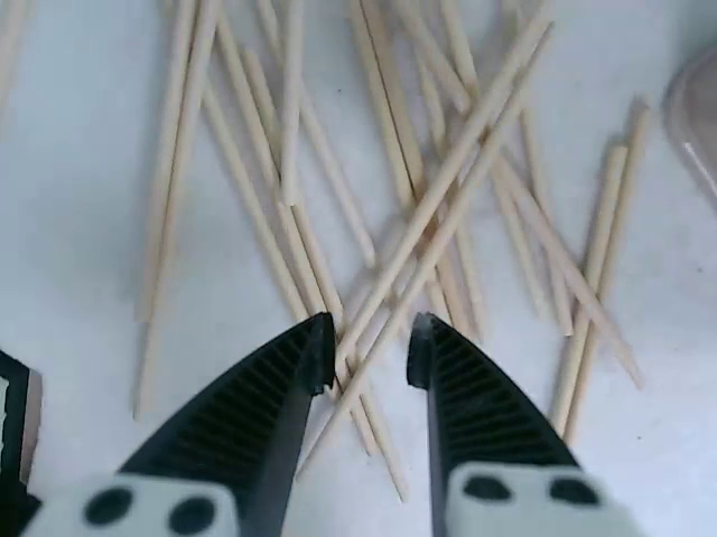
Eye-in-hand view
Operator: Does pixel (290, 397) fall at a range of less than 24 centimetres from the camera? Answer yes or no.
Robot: Yes
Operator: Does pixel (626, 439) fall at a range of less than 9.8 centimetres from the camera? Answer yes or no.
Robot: No
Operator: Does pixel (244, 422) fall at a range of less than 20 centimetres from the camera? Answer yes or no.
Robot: Yes
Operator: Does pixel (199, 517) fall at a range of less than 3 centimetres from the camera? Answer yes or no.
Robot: No
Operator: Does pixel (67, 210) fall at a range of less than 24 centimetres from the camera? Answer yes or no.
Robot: Yes
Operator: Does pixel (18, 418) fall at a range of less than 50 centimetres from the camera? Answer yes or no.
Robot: Yes
